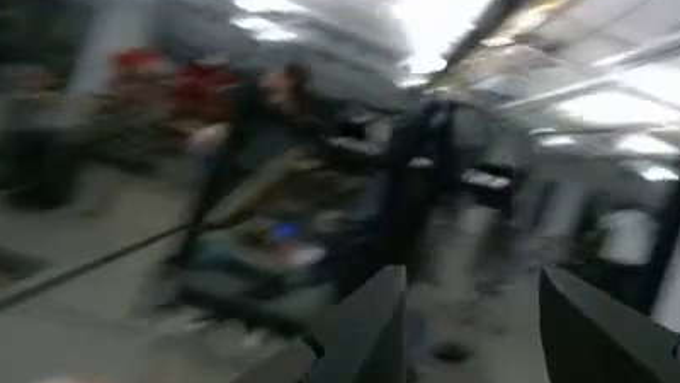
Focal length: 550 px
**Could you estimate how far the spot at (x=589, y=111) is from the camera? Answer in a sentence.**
The depth of the spot at (x=589, y=111) is 3.05 meters.

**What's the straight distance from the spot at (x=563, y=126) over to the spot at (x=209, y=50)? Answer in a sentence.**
The direct distance between the spot at (x=563, y=126) and the spot at (x=209, y=50) works out to 2.10 meters.

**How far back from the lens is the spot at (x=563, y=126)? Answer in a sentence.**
The spot at (x=563, y=126) sits 3.08 meters from the camera.

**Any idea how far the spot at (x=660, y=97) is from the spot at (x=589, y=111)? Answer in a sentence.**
distance from the spot at (x=660, y=97) to the spot at (x=589, y=111) is roughly 0.44 meters

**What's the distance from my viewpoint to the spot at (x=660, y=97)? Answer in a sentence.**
From the lens, the spot at (x=660, y=97) is about 3.00 meters away.

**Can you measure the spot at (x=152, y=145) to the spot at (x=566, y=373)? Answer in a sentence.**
The straight-line distance between the spot at (x=152, y=145) and the spot at (x=566, y=373) is 3.36 meters.

